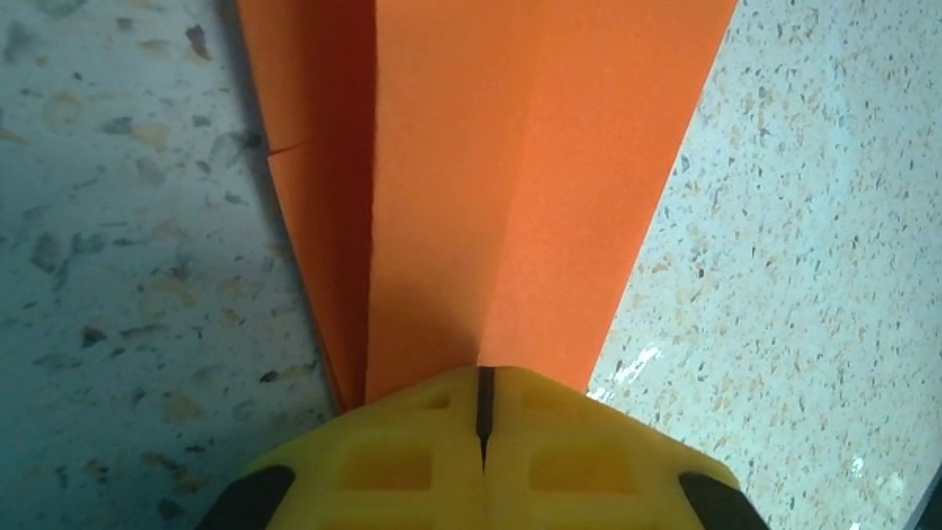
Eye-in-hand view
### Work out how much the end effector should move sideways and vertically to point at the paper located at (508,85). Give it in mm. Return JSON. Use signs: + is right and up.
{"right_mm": 3, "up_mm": 45}

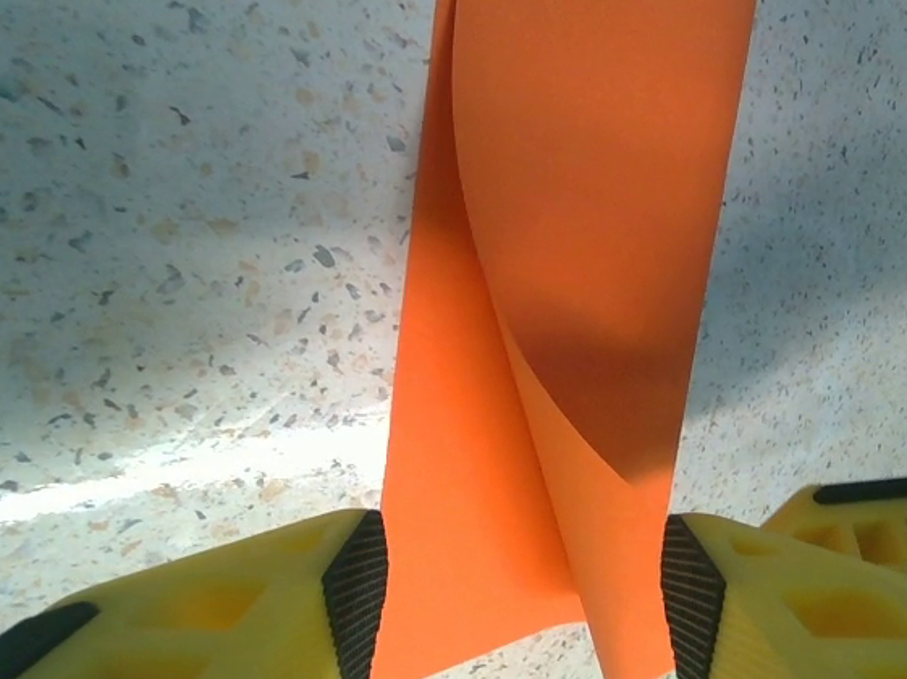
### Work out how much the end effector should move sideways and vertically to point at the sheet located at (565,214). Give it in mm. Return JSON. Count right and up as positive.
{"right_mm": 9, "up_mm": 24}

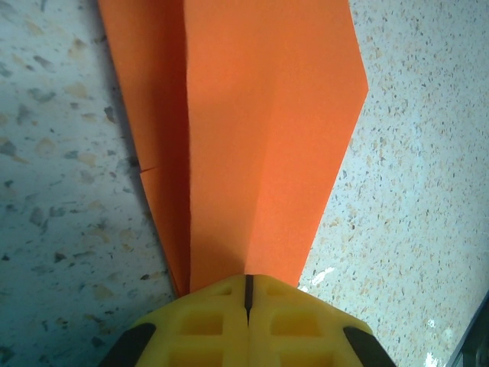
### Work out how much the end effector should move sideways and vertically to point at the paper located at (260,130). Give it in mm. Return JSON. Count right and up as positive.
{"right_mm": 3, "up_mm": 47}

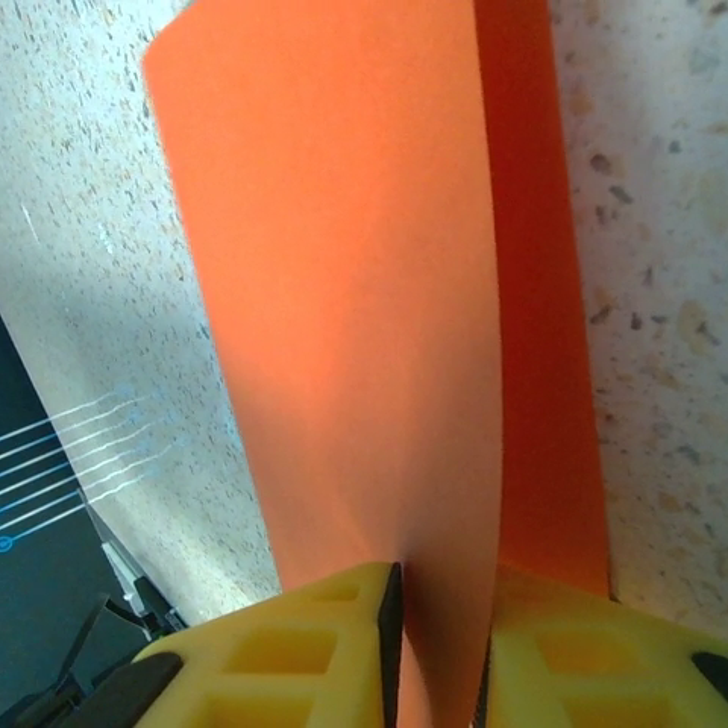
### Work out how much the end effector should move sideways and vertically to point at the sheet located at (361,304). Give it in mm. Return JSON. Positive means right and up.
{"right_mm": -11, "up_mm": 40}

